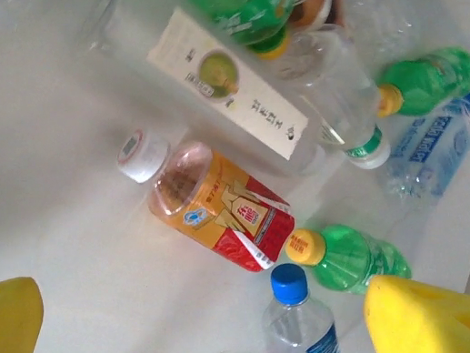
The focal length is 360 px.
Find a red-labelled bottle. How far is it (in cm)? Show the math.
Location: (218, 207)
Edges: (181, 231), (227, 159)
Size in the image = √((227 − 181)² + (231 − 159)²) = 85 px
Physical size ≈ 5.4 cm
Depth = focal length × physical size / size in the image = 360 × 5.4 / 85 = 22.9 cm
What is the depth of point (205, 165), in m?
0.219
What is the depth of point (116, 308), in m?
0.253
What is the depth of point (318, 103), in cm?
26.4
